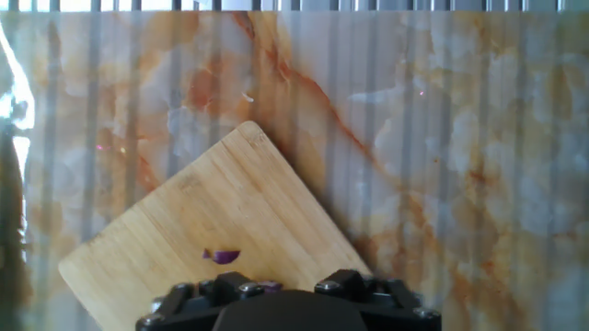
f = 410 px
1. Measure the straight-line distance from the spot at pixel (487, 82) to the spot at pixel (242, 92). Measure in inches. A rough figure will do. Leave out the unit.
10
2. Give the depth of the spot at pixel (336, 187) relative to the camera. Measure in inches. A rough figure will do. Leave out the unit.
17
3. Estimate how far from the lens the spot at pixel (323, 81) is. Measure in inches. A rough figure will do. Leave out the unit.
17
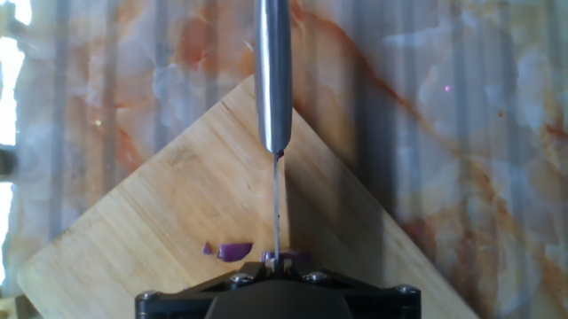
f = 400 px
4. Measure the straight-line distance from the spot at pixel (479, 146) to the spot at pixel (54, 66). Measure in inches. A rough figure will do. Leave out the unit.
14
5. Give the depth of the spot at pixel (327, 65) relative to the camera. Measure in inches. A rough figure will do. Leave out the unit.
13
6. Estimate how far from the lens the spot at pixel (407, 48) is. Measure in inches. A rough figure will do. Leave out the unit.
13
